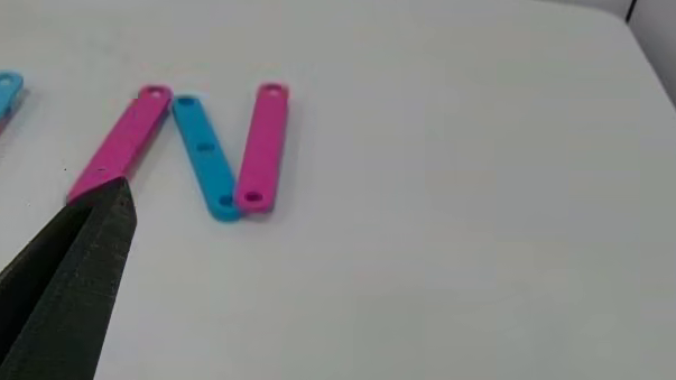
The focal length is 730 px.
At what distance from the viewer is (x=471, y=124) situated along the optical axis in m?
0.490

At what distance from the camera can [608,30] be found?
2.158 feet

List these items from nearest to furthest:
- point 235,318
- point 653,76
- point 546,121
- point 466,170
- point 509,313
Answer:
1. point 235,318
2. point 509,313
3. point 466,170
4. point 546,121
5. point 653,76

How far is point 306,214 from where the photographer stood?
1.276 ft

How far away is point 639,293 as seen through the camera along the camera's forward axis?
368 mm

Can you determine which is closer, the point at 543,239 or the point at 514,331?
the point at 514,331

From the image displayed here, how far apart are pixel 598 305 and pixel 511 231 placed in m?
0.063

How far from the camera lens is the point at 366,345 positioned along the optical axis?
1.035ft

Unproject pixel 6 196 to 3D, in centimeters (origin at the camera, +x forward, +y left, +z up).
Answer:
(37.0, 16.6, -0.4)

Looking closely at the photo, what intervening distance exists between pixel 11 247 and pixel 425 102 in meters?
0.283

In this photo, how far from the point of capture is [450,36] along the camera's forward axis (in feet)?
1.968

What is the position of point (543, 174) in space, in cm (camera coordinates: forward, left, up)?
(45.1, -12.8, 0.9)

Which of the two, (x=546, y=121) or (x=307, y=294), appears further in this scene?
(x=546, y=121)

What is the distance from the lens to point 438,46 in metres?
0.581

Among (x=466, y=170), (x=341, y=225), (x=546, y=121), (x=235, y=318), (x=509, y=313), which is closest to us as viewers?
(x=235, y=318)

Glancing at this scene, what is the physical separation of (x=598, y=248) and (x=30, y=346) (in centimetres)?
35.8

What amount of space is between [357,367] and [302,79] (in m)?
0.258

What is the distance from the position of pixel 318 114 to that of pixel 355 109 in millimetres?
27

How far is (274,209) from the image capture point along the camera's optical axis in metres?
0.389

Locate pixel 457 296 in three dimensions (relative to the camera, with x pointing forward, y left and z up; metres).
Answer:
(0.349, -0.058, -0.052)

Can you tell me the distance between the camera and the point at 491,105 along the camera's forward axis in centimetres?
51.3

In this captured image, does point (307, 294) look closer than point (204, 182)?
Yes

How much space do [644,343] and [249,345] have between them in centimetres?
18.5
